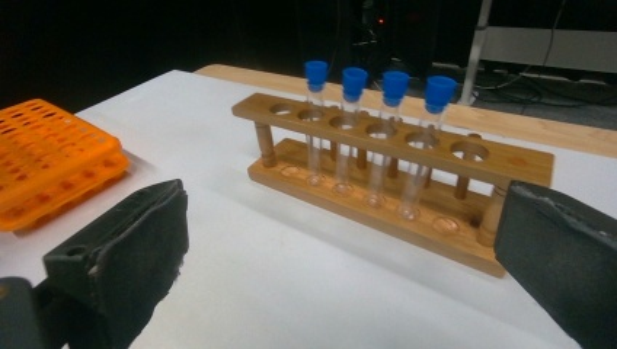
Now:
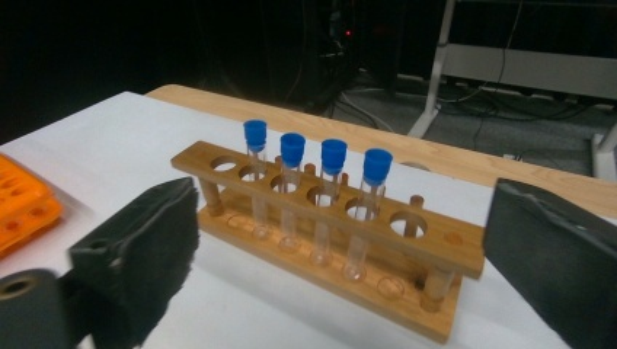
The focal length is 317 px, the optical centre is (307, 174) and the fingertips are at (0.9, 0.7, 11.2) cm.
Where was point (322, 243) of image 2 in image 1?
[375, 188]
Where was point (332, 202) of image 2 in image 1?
[390, 137]
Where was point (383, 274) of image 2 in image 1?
[437, 214]
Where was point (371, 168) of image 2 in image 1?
[433, 93]
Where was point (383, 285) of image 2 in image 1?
[438, 224]
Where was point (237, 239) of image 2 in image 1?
[291, 186]
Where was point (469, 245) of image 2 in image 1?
[534, 166]
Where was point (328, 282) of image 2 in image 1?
[382, 221]
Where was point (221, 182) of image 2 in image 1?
[281, 124]
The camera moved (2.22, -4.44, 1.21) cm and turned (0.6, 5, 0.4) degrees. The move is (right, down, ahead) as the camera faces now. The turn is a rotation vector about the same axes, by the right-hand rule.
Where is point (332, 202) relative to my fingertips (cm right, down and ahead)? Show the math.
Match in image 1: (390, 137)
Lens distortion: small
Corrected for the turn = (390, 137) rotated by (-0.6, -5, -0.4) degrees = (361, 141)
Disparity in y = 141 − 202 = -61 px
Pixels from centre = 141 − 174 = -33 px
Depth = (focal length × move down − pixels from centre × move ahead) / disparity = (317 × (-4.44) − (-33) × 1.21) / (-61) = (-1407.48 − (-39.93)) / (-61) = -1367.55 / (-61) = 22.4 cm
Right of the camera = (x − centre x) × depth / focal length = (332 − 307) × 22.4 / 317 = 1.8 cm
Down from the camera = (y − centre y) × depth / focal length = (202 − 174) × 22.4 / 317 = 2.0 cm
Offset = (right, down, depth) − fingertips = (1.8, 2.0, 22.4) − (0.9, 0.7, 11.2) = (0.9, 1.3, 11.2) cm
Between the fingers? no
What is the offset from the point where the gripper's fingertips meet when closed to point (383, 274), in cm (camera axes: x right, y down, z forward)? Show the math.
Match in image 1: (437, 214)
Lens distortion: small
Corrected for the turn = (437, 214) rotated by (-0.6, -5, -0.4) degrees = (406, 215)
Disparity in y = 215 − 274 = -59 px
Pixels from centre = 215 − 174 = 41 px
Depth = (focal length × move down − pixels from centre × move ahead) / disparity = (317 × (-4.44) − 41 × 1.21) / (-59) = (-1407.48 − 49.61) / (-59) = -1457.09 / (-59) = 24.7 cm
Right of the camera = (x − centre x) × depth / focal length = (383 − 307) × 24.7 / 317 = 5.9 cm
Down from the camera = (y − centre y) × depth / focal length = (274 − 174) × 24.7 / 317 = 7.8 cm
Offset = (right, down, depth) − fingertips = (5.9, 7.8, 24.7) − (0.9, 0.7, 11.2) = (5.0, 7.1, 13.5) cm
Between the fingers? no
